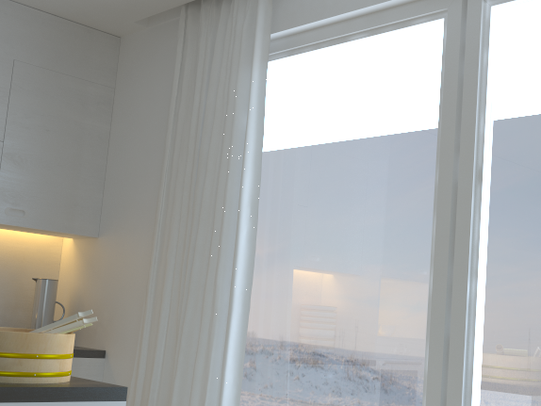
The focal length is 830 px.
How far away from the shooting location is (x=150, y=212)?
432 cm

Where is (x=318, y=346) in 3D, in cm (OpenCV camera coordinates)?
(20, 59, 343)

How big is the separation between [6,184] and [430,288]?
2.35 metres

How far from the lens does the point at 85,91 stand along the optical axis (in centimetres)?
465

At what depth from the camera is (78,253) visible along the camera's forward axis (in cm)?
479

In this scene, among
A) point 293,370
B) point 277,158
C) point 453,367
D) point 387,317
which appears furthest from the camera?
point 277,158

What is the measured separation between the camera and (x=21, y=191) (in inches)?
172

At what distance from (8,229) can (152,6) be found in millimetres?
1432

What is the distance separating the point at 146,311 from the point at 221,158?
86 centimetres

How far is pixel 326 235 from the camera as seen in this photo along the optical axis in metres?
3.49

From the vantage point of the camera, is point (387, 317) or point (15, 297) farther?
point (15, 297)

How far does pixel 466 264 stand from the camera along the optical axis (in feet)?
9.56

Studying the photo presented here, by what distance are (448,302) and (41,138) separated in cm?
247

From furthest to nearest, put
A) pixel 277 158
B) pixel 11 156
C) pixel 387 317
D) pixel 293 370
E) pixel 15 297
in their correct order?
pixel 15 297, pixel 11 156, pixel 277 158, pixel 293 370, pixel 387 317

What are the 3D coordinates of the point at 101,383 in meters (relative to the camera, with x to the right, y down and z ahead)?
(-0.49, 0.53, 2.46)

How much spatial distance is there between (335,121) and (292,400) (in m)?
1.20

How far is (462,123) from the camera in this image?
9.91 ft

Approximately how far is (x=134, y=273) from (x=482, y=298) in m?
2.05

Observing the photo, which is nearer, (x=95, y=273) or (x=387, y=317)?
(x=387, y=317)

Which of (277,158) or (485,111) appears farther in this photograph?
(277,158)

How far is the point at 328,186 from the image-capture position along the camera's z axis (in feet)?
11.6

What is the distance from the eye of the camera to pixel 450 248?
299cm

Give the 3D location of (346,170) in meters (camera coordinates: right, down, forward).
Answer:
(0.32, -0.14, 3.46)
